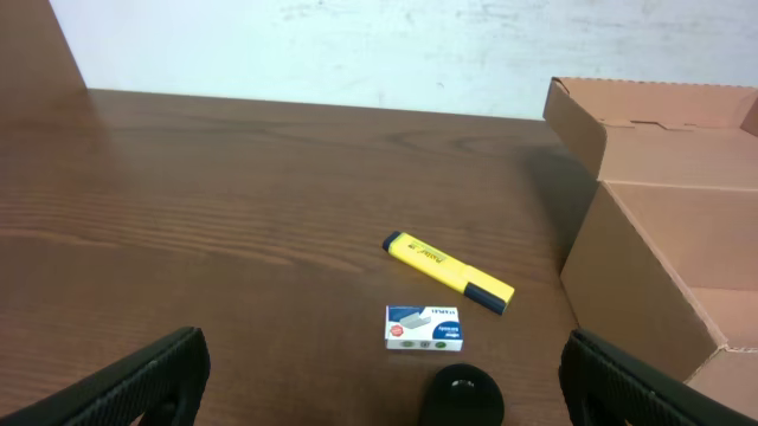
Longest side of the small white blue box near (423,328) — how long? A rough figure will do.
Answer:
I make the small white blue box near (423,328) about 53 millimetres.
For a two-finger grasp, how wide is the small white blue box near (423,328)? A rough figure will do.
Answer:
Best guess: 30 millimetres.
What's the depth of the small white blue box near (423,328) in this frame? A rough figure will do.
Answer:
Roughly 268 millimetres from the viewpoint.
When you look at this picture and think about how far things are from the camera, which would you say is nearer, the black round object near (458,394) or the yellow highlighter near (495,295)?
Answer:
It's the black round object.
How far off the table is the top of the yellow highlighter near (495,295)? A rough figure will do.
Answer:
It reaches 16 millimetres.
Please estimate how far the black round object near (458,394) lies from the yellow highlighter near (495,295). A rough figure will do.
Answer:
Just about 90 millimetres.
